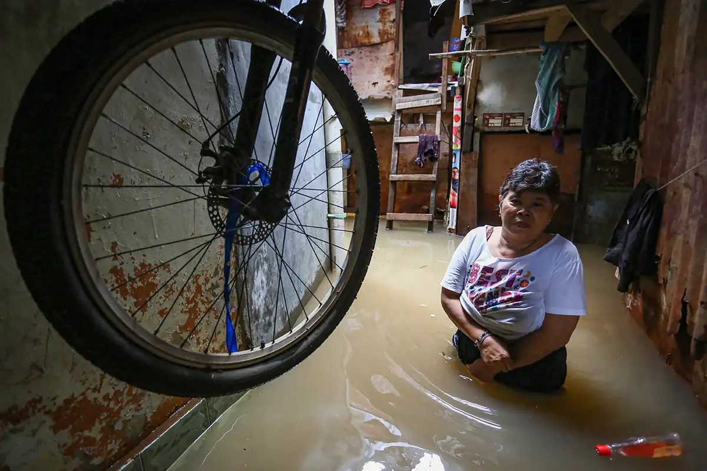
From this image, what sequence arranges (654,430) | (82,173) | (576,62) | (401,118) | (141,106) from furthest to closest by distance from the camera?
(401,118) → (576,62) → (654,430) → (141,106) → (82,173)

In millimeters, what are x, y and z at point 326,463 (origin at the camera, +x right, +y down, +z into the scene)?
(-73, 610, 969)

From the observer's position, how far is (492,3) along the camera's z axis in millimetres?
2311

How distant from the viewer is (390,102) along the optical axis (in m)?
5.03

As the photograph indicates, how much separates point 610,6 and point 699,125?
1438 mm

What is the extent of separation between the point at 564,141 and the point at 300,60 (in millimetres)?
3669

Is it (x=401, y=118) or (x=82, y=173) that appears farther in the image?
(x=401, y=118)

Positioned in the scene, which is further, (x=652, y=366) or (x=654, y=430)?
(x=652, y=366)

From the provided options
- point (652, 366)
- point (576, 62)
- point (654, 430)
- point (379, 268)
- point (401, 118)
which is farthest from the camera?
point (401, 118)

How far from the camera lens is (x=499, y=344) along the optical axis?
4.11 feet

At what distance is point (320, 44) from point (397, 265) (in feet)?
7.52

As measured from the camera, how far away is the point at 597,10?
2250mm

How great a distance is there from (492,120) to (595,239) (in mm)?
1549

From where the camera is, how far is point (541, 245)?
1.23 meters

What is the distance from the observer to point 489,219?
4020 millimetres

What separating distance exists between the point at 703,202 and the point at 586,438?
85 centimetres

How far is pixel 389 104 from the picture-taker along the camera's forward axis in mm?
5043

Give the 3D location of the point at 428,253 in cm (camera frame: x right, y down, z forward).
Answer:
(67, 16, 327)

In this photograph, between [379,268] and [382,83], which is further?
[382,83]

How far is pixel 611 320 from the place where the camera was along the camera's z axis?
187 cm

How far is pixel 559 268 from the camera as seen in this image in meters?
1.18

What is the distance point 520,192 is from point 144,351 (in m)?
1.14

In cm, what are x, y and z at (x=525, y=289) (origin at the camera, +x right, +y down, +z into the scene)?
(58, 18, 122)
